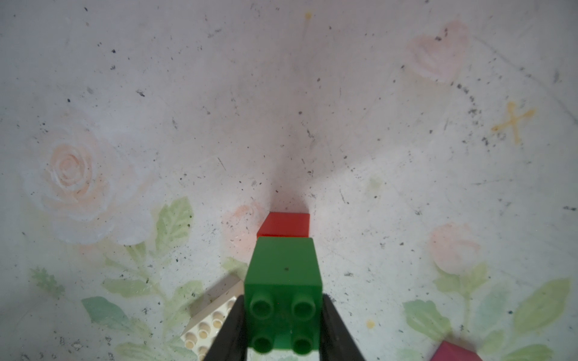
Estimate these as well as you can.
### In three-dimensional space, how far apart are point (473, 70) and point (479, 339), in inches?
about 7.8 inches

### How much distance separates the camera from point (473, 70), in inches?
about 5.1 inches

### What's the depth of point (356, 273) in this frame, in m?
about 0.166 metres

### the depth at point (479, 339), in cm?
about 17.0 centimetres

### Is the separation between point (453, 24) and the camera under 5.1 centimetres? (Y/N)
N

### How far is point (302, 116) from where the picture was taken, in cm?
about 14.3 centimetres

